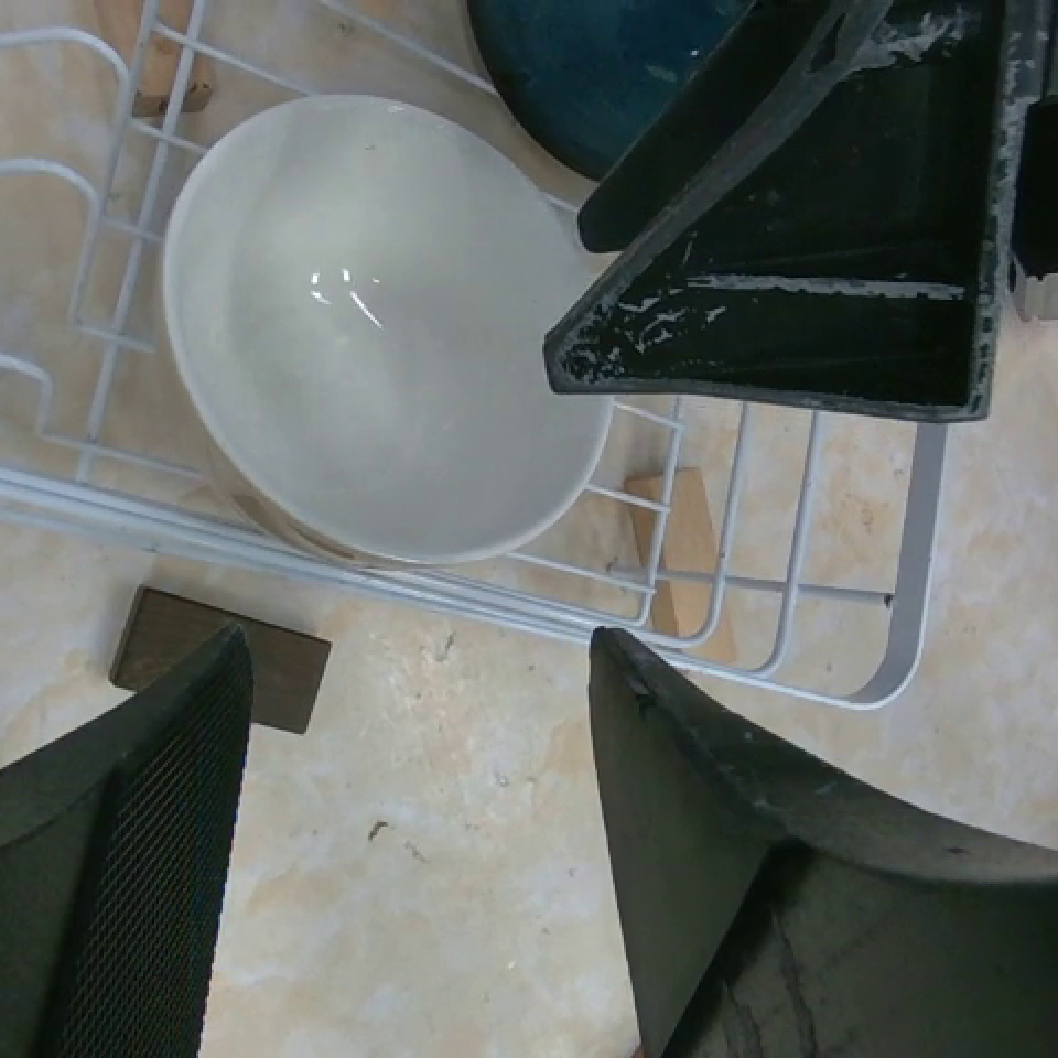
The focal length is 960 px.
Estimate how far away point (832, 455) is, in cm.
40.1
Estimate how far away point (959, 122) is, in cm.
14.6
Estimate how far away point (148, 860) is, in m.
0.09
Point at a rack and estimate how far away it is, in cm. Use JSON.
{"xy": [58, 424], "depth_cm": 27.8}
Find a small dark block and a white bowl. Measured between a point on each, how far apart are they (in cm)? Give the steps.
Small dark block: pixel (175, 622), depth ≈ 27.7 cm
White bowl: pixel (375, 263), depth ≈ 26.1 cm
Gap in the image plane ≈ 11.6 cm
Depth gap = 27.7 − 26.1 = 1.6 cm
Straight-line distance = √(gap in the image plane² + depth gap²) = √(11.6² + 1.6²) = 11.7 cm
